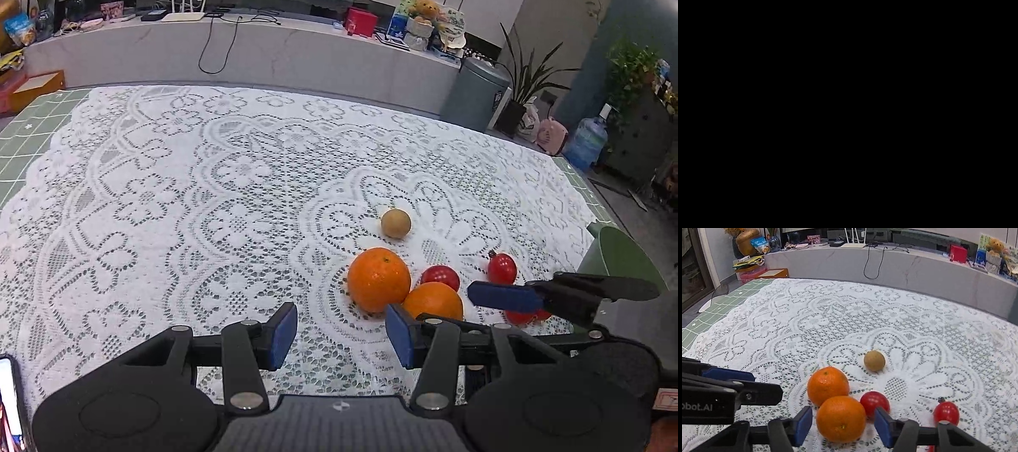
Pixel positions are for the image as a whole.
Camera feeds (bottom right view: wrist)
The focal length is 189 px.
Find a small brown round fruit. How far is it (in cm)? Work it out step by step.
Pixel: (873, 360)
Opposite edges: (863, 361), (885, 361)
Size in the image = 885 - 863 = 22 px
True size ≈ 2.9 cm
Distance = focal length × true size / size in the image = 189 × 2.9 / 22 = 24.9 cm
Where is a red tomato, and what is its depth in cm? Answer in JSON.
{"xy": [874, 401], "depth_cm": 18.4}
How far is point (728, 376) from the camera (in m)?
0.161
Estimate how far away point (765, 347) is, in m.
0.301
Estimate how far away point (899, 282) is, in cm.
135.4
